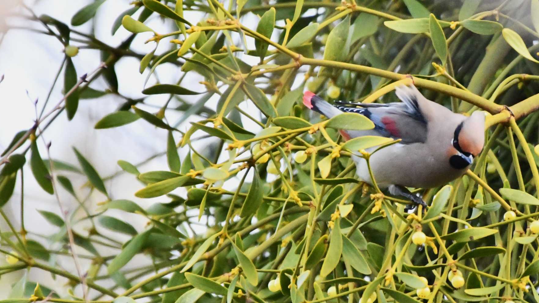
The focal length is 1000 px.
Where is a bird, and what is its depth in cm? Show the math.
Position in the image: (418, 144)
Opposite edges: (304, 104), (478, 154)
Apparent size = sqrt((478 - 304)^2 + (154 - 104)^2) = 181 px
Real size: about 13.5 cm
Depth = focal length * real size / apparent size = 1000 * 13.5 / 181 = 74.6 cm
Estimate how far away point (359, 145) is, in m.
0.61
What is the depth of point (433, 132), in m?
0.75
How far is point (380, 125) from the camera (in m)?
0.76
